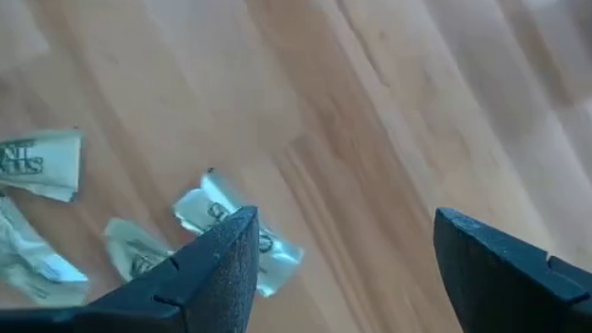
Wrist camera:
Between the surface at <462, 239> and the surface at <192, 201>, what's closest to the camera? Answer in JSON.
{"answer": "surface at <462, 239>"}
Estimate how far from the lens the surface at <113, 169> is. In centimetres, please. Answer in JSON.
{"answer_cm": 18.2}
how far is it the surface at <374, 197> to the surface at <462, 239>
In centimetres, please. Answer in JSON.
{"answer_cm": 11.8}
What's the depth to the surface at <165, 202> in centimetres? Answer in JSON.
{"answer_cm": 18.5}
How far away does the surface at <381, 190> sit from the point where this was shot in centimetres? Answer in JSON.
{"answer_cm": 20.7}
The surface at <374, 197> is less than 50 centimetres from camera, true? Answer in JSON.
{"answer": true}
Taking depth into account, what's the distance between the surface at <113, 169> and the surface at <381, 190> in centimetres? Answer in JSON.
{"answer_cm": 12.9}
If you stretched a string from the surface at <275, 311> straight to the surface at <165, 202>, how long would it be in centimetres? Answer in JSON.
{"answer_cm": 7.3}
